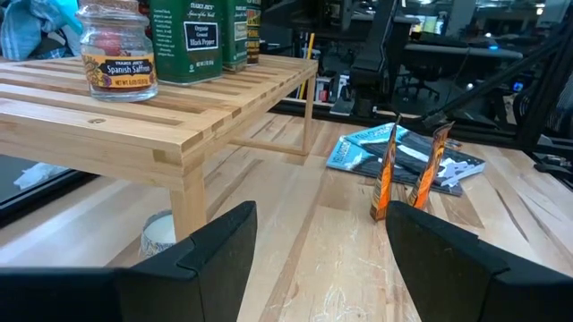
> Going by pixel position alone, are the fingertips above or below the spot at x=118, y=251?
above
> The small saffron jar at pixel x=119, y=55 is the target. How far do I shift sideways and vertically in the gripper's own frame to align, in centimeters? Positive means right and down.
(-11.4, -5.8)
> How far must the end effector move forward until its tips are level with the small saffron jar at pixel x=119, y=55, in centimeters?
9.0
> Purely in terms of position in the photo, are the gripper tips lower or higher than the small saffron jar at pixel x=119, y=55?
lower
